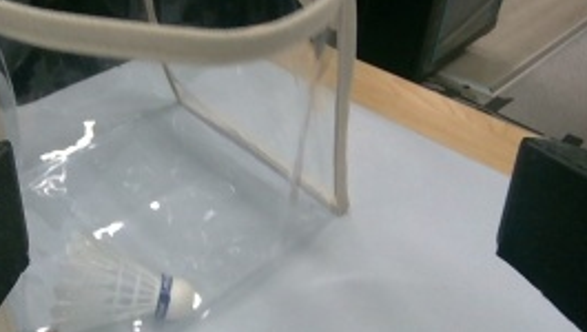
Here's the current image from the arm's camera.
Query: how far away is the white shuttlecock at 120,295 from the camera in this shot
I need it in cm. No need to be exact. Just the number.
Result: 30
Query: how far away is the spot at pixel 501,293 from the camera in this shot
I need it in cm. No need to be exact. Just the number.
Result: 32
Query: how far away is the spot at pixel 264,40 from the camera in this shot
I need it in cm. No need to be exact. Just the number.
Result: 14
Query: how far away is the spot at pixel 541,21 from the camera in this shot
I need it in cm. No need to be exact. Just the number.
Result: 232
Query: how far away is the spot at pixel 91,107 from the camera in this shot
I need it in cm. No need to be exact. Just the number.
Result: 45
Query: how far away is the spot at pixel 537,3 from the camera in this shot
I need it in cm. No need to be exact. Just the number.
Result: 247
